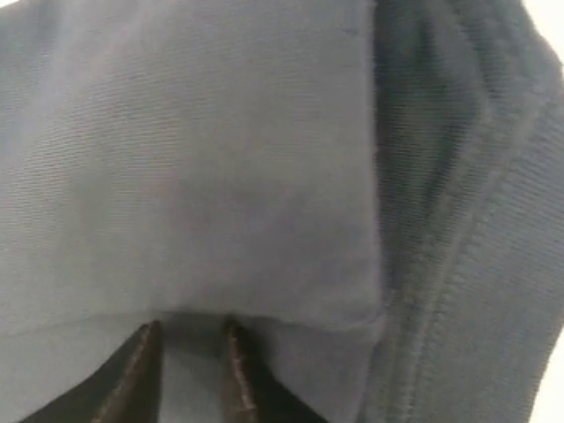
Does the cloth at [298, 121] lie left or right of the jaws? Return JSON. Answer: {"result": "right"}
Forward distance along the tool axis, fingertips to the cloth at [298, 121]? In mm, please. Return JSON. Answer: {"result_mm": 23}
